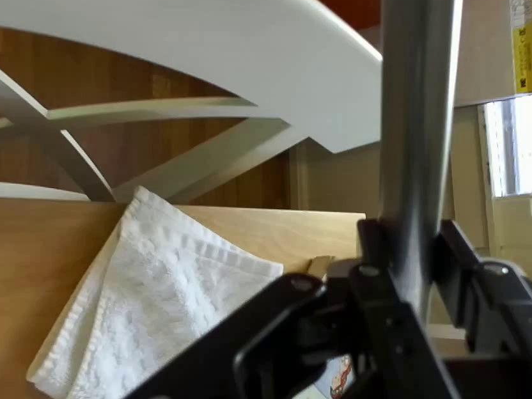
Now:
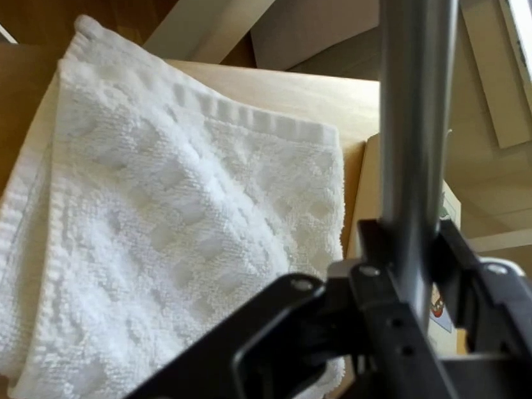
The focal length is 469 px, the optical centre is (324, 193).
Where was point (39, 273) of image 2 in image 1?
[85, 345]
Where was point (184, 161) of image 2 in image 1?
[177, 286]
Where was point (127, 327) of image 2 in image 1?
[122, 381]
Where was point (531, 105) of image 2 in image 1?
[488, 218]
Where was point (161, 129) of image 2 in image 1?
[168, 267]
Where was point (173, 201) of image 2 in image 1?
[165, 307]
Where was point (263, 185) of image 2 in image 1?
[223, 298]
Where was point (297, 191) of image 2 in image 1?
hidden
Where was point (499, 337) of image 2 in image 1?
on the gripper
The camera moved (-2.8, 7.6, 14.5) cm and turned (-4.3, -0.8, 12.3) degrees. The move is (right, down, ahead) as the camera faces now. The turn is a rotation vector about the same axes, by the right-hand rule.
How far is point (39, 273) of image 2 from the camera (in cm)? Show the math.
In image 1: (85, 345)
Lens distortion: small
Corrected for the turn = (85, 345) rotated by (4.3, 0.8, -12.3) degrees = (132, 351)
Shift in x = 132 − 39 = 93 px
Pixels from centre = 132 − 324 = -192 px
Depth = (focal length × move right − pixels from centre × move ahead) ÷ shift = (469 × (-2.8) − (-192) × 14.5) ÷ 93 = (-1313.2 − (-2784)) ÷ 93 = 1470.8 ÷ 93 = 15.8 cm
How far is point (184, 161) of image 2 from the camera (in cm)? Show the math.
In image 1: (177, 286)
Lens distortion: small
Corrected for the turn = (177, 286) rotated by (4.3, 0.8, -12.3) degrees = (205, 278)
Shift in y = 278 − 161 = 117 px
Pixels from centre = 278 − 193 = 85 px
Depth = (focal length × move down − pixels from centre × move ahead) ÷ shift = (469 × 7.6 − 85 × 14.5) ÷ 117 = (3564.4 − 1232.5) ÷ 117 = 2331.9 ÷ 117 = 19.9 cm
